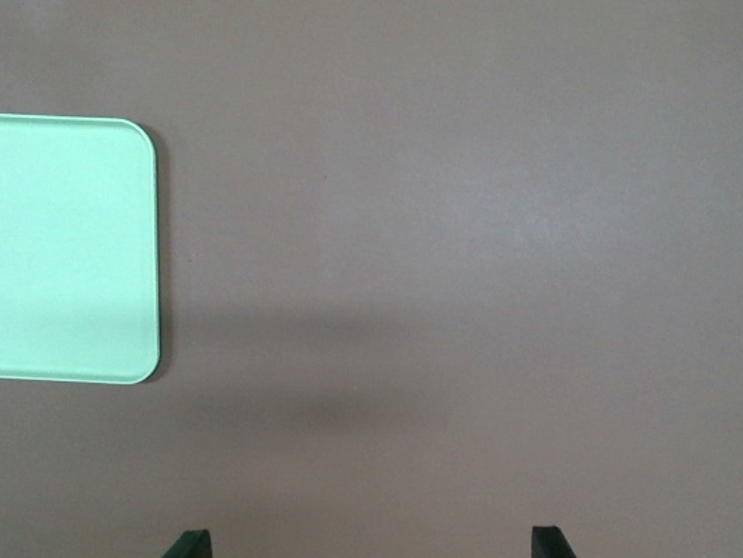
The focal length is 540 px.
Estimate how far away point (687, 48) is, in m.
0.509
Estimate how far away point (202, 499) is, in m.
0.590
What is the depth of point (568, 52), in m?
0.513
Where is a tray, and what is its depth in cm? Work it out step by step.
Position in the image: (58, 255)
Edge pixels: (58, 117), (58, 379)
Apparent size = 379 − 117 = 262 px
Real size ≈ 26.6 cm
Distance from the camera = focal length × real size / apparent size = 540 × 26.6 / 262 = 54.8 cm
